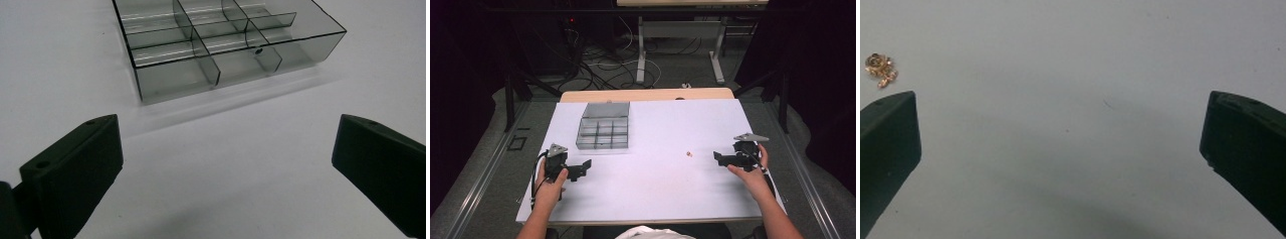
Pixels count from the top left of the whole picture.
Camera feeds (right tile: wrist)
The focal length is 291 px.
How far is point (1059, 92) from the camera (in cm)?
16.3
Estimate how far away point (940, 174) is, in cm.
14.1
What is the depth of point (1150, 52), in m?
0.176
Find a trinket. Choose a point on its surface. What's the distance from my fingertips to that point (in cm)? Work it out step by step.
Where the fingertips would meet: at (1054, 99), depth ≈ 11.2 cm
Trinket: at (880, 68), depth ≈ 17.3 cm
Ahead = object depth − fingertip depth = 17.3 − 11.2 = 6.1 cm
Right of the fingertips ≈ -9.9 cm
Down from the fingertips ≈ -1.5 cm
Straight-line distance = √(ahead² + right² + down²) = √(6.1² + (-9.9)² + (-1.5)²) = 11.7 cm
